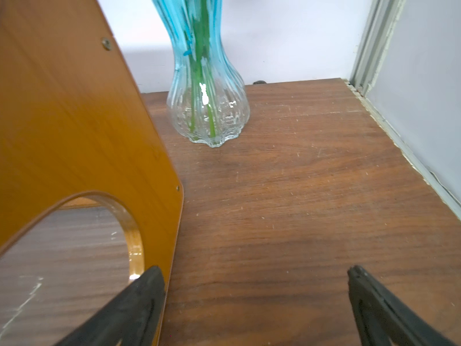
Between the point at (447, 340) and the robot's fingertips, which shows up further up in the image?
the robot's fingertips

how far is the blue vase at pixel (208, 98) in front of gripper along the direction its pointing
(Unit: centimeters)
18.9 cm

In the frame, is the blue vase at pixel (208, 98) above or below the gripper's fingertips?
above

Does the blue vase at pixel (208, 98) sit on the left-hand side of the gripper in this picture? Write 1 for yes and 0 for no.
1

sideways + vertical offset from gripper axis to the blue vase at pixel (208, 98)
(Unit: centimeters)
5.7 cm left / 5.3 cm up

